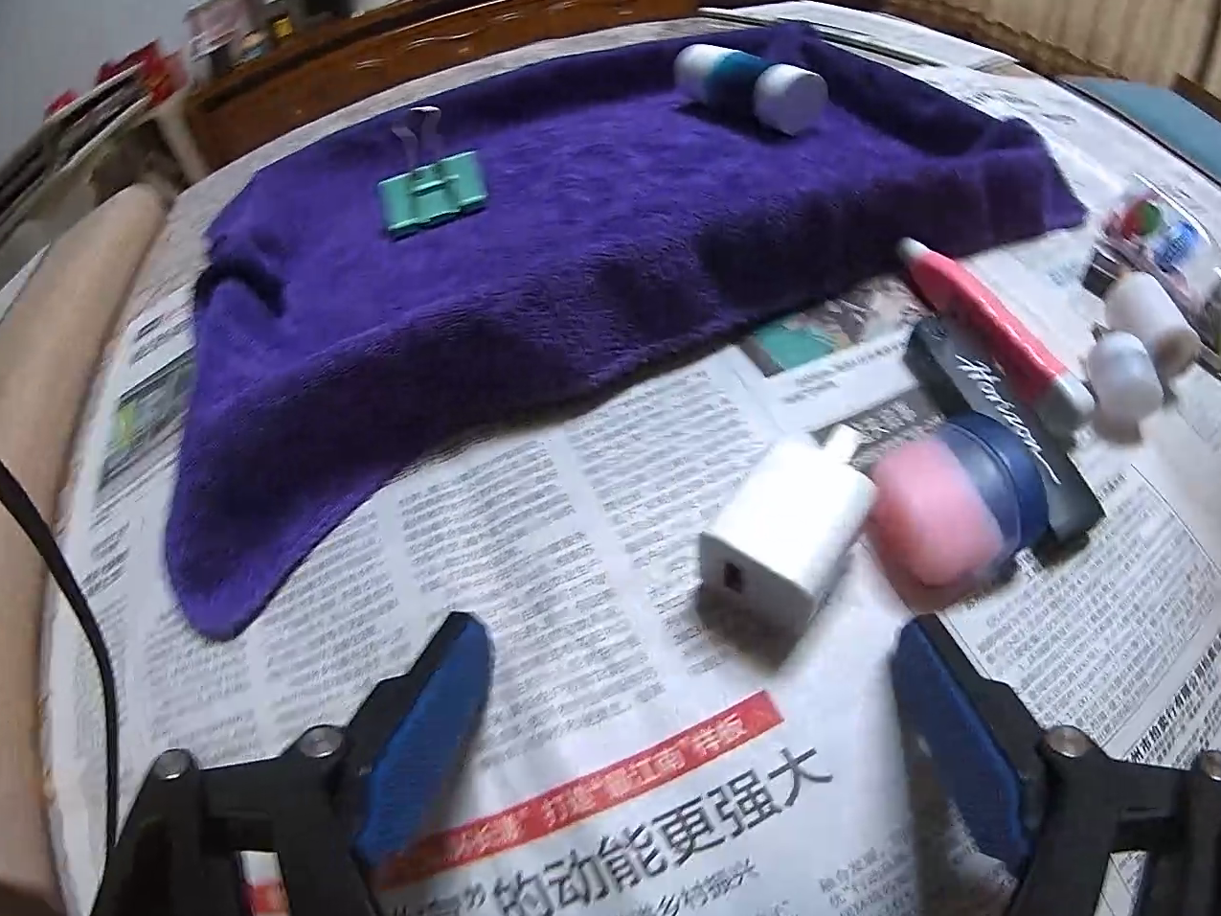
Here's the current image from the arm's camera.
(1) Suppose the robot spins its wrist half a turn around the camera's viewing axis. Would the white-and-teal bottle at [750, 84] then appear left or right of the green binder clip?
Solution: left
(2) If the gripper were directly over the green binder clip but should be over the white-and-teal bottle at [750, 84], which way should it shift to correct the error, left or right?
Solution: right
